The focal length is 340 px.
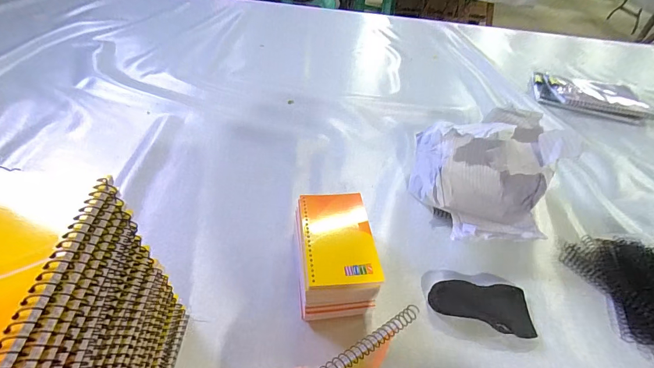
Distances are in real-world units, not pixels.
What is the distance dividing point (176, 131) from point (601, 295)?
0.677 m

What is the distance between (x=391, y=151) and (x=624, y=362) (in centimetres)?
41.1

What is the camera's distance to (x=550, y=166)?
0.454 m

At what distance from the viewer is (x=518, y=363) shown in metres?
0.365

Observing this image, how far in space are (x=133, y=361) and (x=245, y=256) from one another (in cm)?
19.5

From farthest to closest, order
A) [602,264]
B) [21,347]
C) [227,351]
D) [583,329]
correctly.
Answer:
[602,264], [583,329], [227,351], [21,347]

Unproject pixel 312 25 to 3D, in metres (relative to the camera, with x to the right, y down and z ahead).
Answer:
(-0.046, -0.485, 1.040)

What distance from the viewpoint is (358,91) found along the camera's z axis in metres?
0.784

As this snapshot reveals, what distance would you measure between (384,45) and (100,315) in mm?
950

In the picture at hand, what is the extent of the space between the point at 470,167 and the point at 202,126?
477mm

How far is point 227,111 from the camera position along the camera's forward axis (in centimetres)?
66.5

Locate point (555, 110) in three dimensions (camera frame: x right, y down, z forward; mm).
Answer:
(508, -162, 755)

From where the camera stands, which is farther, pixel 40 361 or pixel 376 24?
pixel 376 24

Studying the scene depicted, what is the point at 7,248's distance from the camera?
20.4 centimetres

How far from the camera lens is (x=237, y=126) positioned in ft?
2.074

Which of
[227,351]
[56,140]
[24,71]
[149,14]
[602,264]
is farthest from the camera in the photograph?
[149,14]

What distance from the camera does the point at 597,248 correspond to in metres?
0.475

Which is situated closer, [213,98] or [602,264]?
[602,264]

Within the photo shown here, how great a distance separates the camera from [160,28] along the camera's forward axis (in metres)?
0.930

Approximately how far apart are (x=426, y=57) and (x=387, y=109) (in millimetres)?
315

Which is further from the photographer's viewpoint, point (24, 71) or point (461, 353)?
point (24, 71)

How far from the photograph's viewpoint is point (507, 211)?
523mm

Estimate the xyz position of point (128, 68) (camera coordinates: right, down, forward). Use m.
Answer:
(-0.437, -0.254, 0.747)
